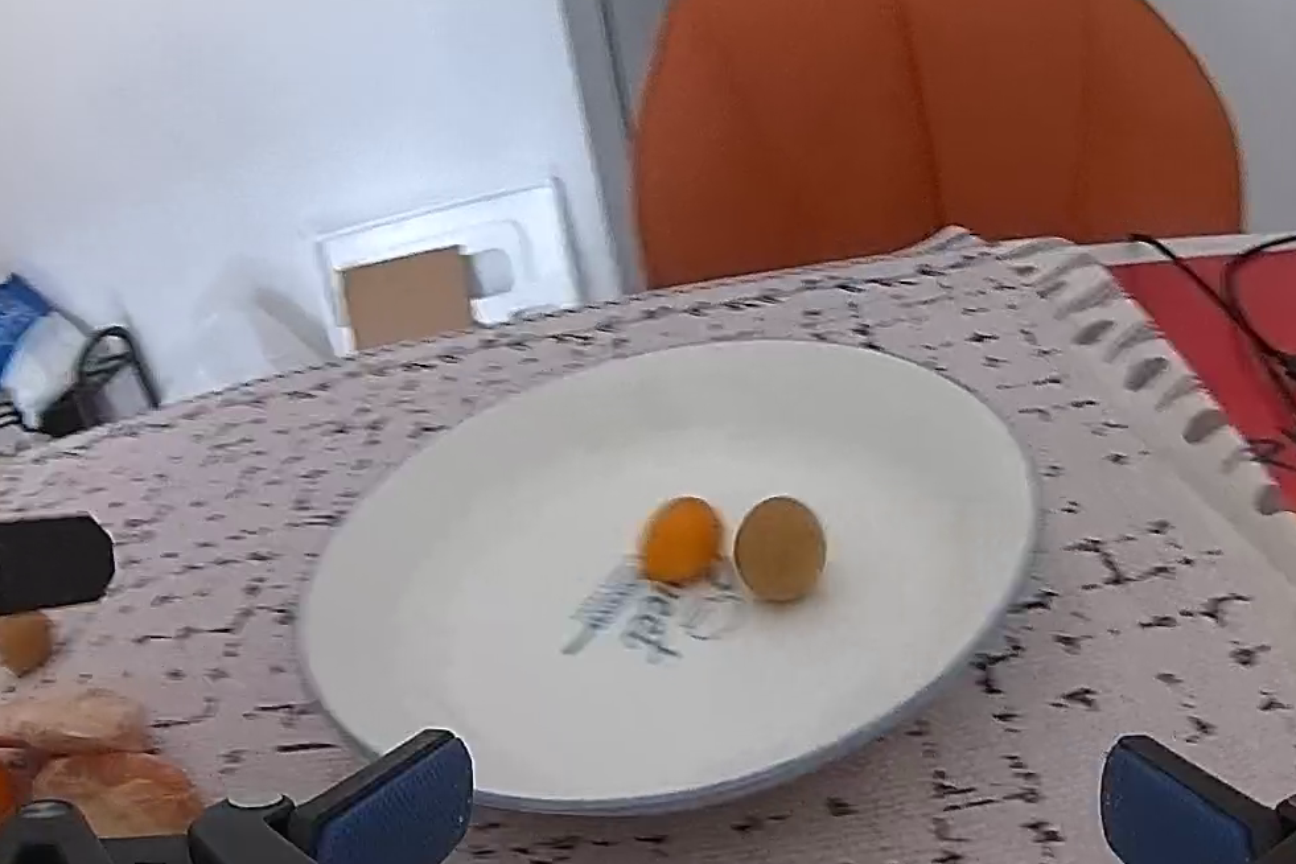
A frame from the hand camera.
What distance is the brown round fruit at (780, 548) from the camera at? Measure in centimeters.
26.9 cm

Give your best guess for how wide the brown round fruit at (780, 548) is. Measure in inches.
1.0 in

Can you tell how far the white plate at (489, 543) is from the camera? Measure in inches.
12.2 in

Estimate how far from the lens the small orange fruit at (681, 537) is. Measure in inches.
11.3 in

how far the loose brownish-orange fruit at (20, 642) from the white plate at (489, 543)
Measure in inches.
7.9 in

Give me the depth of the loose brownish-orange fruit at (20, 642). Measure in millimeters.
292 mm

